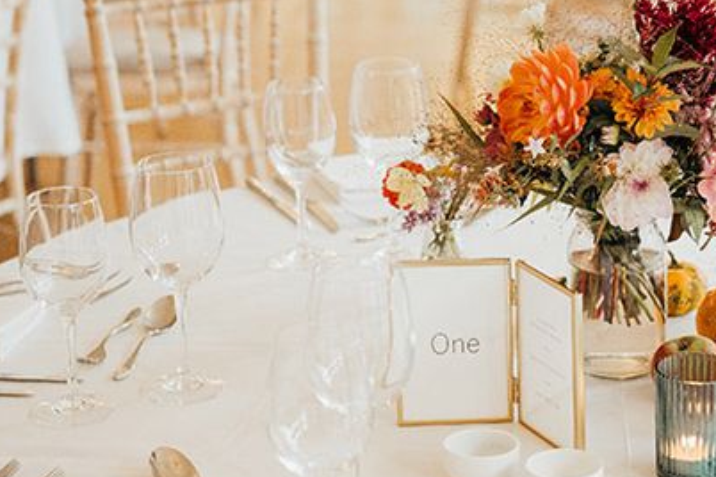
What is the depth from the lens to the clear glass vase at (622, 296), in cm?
181.4
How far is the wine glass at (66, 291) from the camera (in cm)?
181.2
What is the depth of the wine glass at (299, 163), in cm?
216.2
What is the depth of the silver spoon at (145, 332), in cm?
199.9
